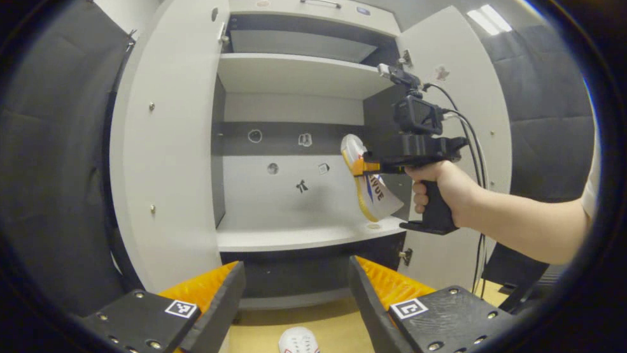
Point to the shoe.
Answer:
(371, 190)

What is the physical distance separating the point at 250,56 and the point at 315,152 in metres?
0.25

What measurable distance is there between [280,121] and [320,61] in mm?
171

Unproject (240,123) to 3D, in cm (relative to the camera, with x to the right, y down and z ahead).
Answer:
(-13.9, -11.2, 35.6)

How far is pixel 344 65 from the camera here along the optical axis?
24.9 centimetres

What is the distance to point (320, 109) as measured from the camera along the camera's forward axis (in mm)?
403

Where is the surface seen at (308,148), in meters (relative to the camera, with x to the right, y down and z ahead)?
(-0.010, -0.064, 0.405)

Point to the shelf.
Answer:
(291, 237)

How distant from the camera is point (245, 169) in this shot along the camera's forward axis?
37.1 centimetres

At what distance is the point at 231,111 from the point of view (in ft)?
1.14

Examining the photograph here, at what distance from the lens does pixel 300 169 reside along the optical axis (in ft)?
1.33

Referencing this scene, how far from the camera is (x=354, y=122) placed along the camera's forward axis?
430 mm

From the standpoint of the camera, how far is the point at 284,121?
383 millimetres

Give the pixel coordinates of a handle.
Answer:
[318,1]

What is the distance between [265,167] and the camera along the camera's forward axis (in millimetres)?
383

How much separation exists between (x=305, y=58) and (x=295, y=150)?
0.21 metres

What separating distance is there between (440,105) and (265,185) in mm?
344
